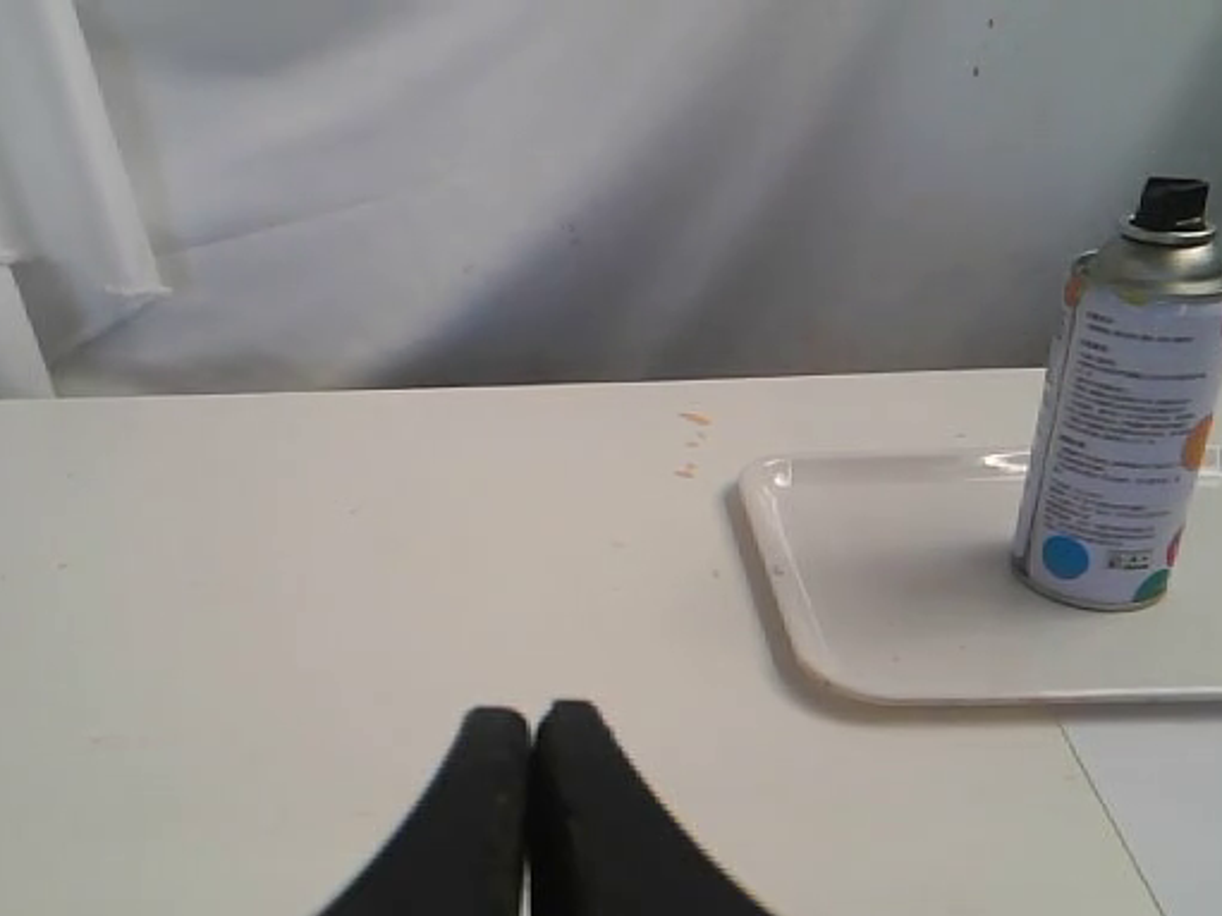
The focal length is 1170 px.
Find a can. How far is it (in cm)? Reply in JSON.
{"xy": [1144, 336], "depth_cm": 42.1}
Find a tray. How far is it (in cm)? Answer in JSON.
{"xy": [905, 611], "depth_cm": 48.1}
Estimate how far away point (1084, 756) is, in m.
0.405
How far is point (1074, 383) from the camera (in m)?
0.448
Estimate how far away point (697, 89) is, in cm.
75.1
